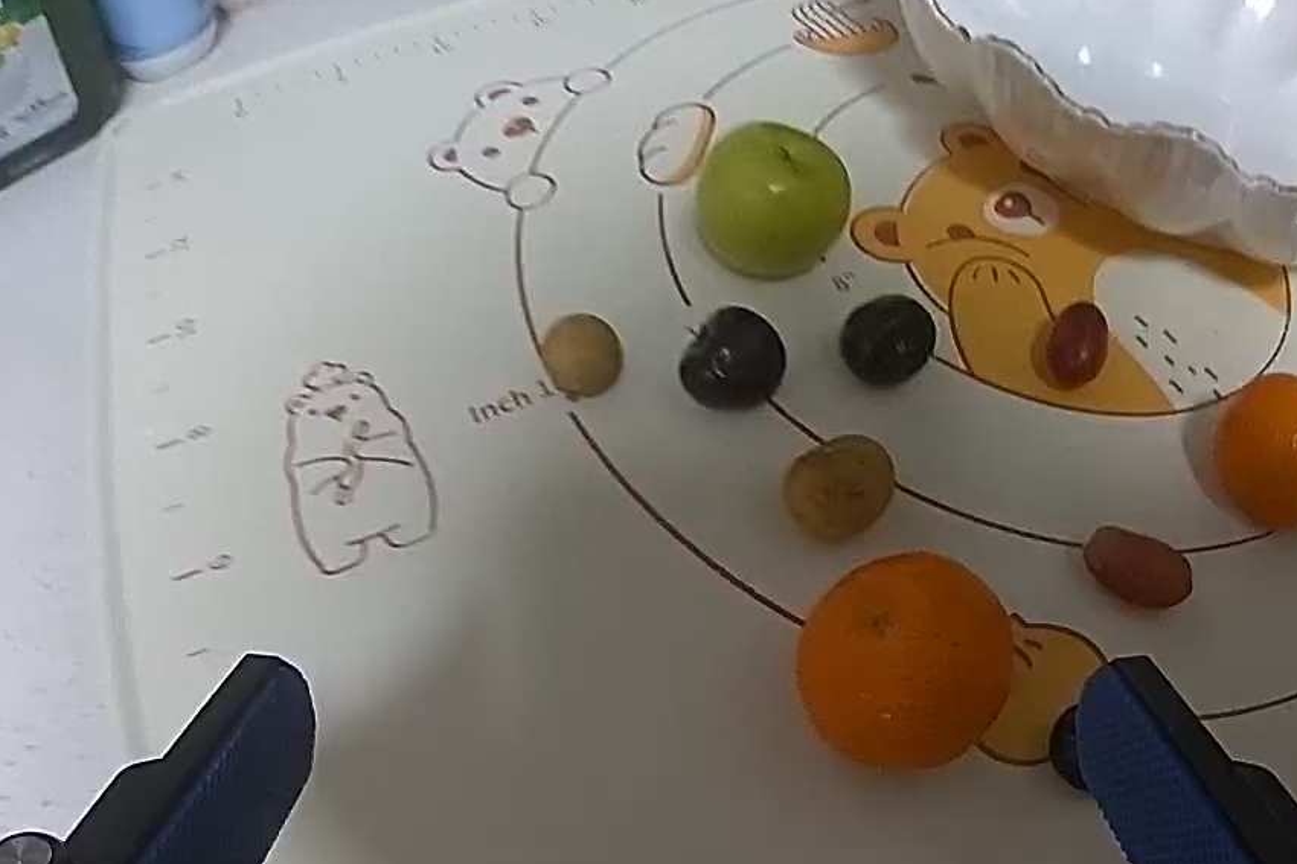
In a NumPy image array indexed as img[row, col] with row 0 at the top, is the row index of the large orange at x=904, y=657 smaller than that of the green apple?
no
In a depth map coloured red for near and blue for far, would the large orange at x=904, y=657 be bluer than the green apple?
no
